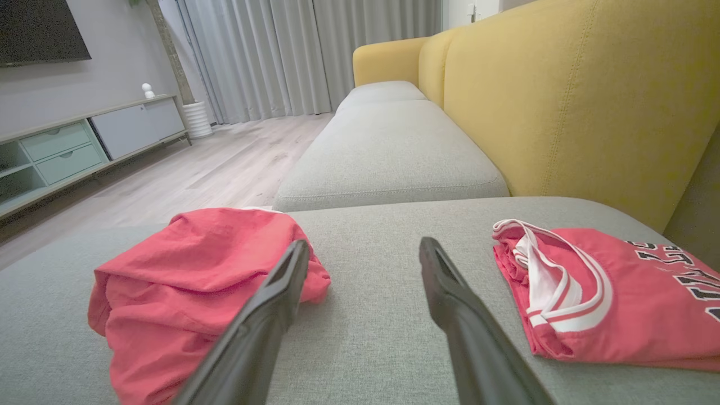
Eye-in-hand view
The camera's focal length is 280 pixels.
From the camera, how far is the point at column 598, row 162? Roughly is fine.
The z-distance from the camera to the point at column 598, row 162 is 0.49 m.
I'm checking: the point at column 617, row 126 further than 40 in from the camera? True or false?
False.
